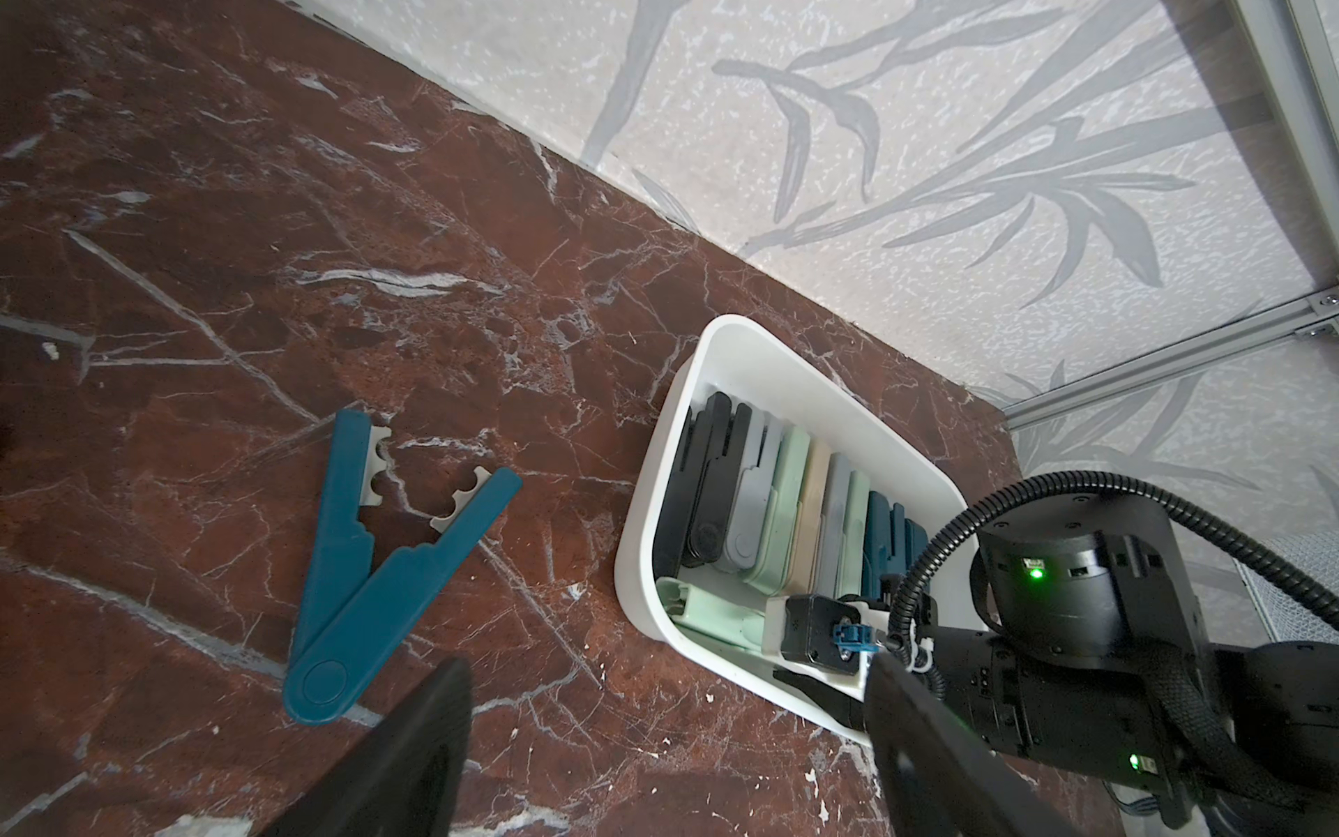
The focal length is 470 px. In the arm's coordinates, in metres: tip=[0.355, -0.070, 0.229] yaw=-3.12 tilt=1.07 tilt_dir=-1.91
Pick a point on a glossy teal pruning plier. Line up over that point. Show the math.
Glossy teal pruning plier: pixel (360, 612)
Spot straight below the gripper: (453, 683)
Offset right in the picture ~ -0.052 m
Offset up in the picture ~ 0.028 m
Picture right, in the arm's axes = (cos(yaw), sin(yaw)) = (cos(-3.12), sin(-3.12)) = (-1.000, -0.022)
Picture up, in the arm's axes = (-sin(yaw), cos(yaw)) = (0.022, -1.000)
Move = offset right * picture right + offset up * picture up = -0.052 * (-1.000, -0.022) + 0.028 * (0.022, -1.000) = (0.053, -0.027) m
Goal = tip + move = (0.355, -0.070) + (0.053, -0.027) = (0.408, -0.097) m
Length of the move = sqrt(0.053**2 + (-0.027)**2) = 0.059 m
Lined up before moving (within 0.02 m)? 0.059 >= 0.02, so no
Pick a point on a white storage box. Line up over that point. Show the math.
White storage box: pixel (741, 361)
Spot straight below the gripper: (453, 683)
Offset right in the picture ~ 0.189 m
Offset up in the picture ~ 0.238 m
Picture right, in the arm's axes = (cos(yaw), sin(yaw)) = (cos(-3.12), sin(-3.12)) = (-1.000, -0.022)
Picture up, in the arm's axes = (-sin(yaw), cos(yaw)) = (0.022, -1.000)
Move = offset right * picture right + offset up * picture up = 0.189 * (-1.000, -0.022) + 0.238 * (0.022, -1.000) = (-0.184, -0.242) m
Goal = tip + move = (0.355, -0.070) + (-0.184, -0.242) = (0.171, -0.312) m
Length of the move = sqrt((-0.184)**2 + (-0.242)**2) = 0.304 m
Lined up before moving (within 0.02 m)? 0.304 >= 0.02, so no
